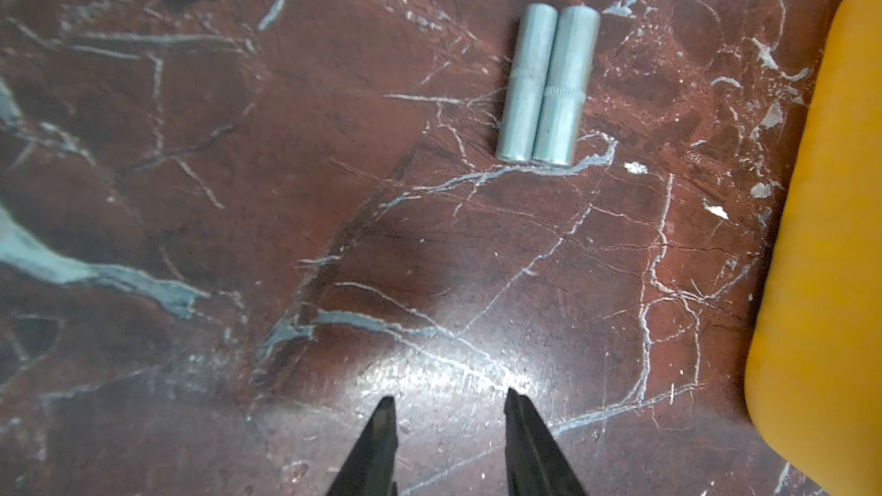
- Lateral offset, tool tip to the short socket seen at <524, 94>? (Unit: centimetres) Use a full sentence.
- Seen from the wrist camera, the short socket seen at <524, 94> is offset from the fingertips by 2.3 centimetres to the right.
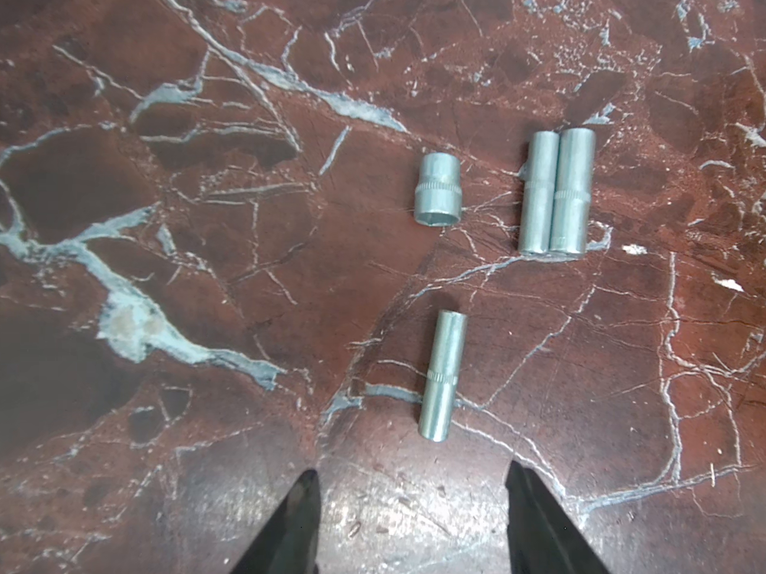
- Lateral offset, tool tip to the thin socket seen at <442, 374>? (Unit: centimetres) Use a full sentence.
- Seen from the wrist camera, the thin socket seen at <442, 374> is offset from the fingertips by 1.0 centimetres to the right.
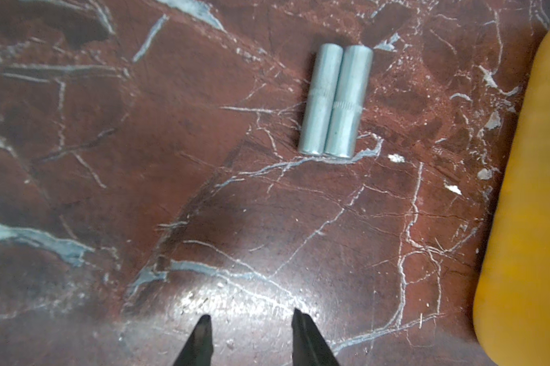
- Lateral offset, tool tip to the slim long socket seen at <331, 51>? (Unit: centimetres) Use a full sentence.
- Seen from the wrist camera, the slim long socket seen at <331, 51> is offset from the fingertips by 3.4 centimetres to the right.
